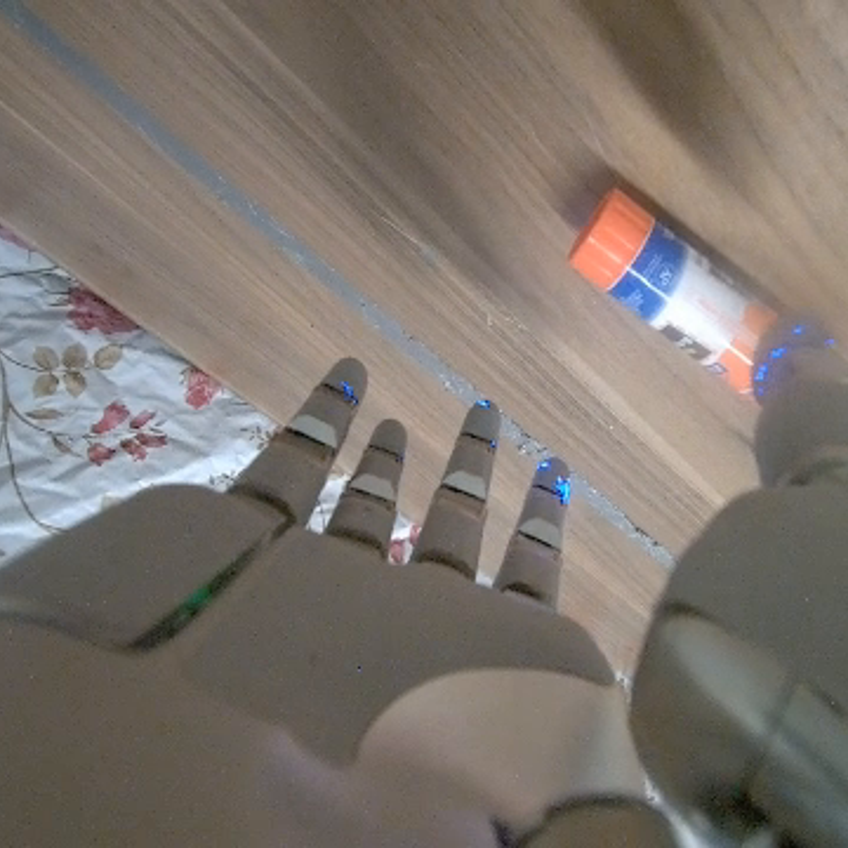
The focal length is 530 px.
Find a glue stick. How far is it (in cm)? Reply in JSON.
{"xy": [634, 260], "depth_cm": 16.7}
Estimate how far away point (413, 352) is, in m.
0.30
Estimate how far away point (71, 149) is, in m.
0.29
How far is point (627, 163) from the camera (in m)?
0.17
